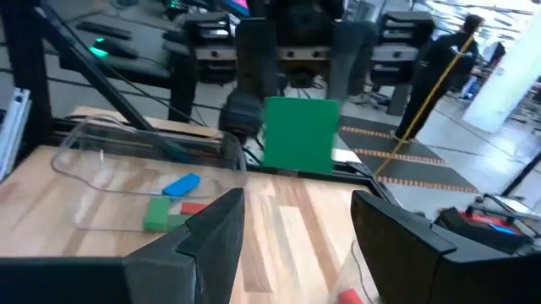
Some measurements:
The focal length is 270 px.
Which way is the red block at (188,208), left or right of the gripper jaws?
left
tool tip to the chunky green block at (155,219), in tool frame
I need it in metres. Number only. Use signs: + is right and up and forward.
(-0.197, -0.187, +0.258)
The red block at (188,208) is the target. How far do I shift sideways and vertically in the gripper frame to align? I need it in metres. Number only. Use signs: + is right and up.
(-0.160, -0.195)
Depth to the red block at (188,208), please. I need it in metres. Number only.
0.463
